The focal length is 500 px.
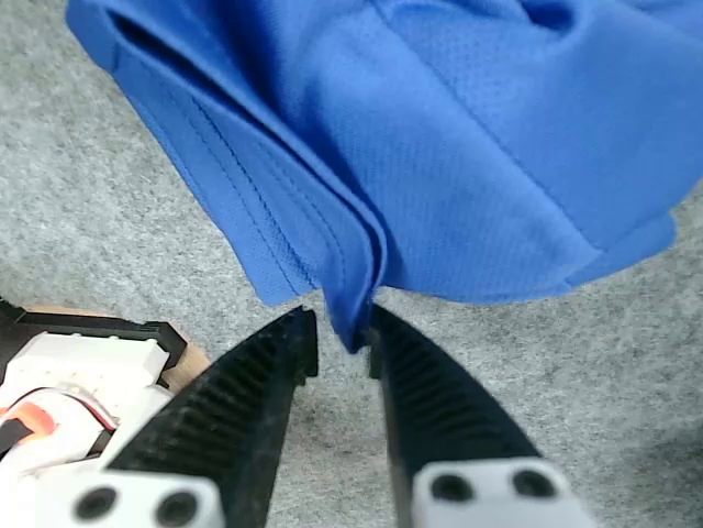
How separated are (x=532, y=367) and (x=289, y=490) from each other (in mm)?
131

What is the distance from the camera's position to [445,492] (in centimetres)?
7.6

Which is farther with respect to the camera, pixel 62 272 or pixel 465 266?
pixel 62 272

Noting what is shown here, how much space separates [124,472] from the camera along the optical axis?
3.08 inches

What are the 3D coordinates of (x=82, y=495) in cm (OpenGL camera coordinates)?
(-3.8, -3.5, -7.3)

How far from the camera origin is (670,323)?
0.545 ft

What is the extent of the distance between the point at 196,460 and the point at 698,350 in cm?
16.9

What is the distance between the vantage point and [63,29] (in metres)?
0.139

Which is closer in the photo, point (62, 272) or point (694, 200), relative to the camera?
point (694, 200)

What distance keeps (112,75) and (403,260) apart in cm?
9.7

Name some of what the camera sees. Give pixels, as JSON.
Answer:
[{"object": "blue shirt", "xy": [460, 165]}]

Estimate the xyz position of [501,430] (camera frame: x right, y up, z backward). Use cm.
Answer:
(2.8, -3.1, -9.0)

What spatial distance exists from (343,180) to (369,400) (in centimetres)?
11.5

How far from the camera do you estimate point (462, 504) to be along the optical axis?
2.90 inches

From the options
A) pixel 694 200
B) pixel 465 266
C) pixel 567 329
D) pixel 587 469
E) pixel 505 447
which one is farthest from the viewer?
pixel 587 469

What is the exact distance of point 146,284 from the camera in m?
0.186

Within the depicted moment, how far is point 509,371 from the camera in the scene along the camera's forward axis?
0.186 meters

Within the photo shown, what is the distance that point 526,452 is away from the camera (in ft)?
0.276
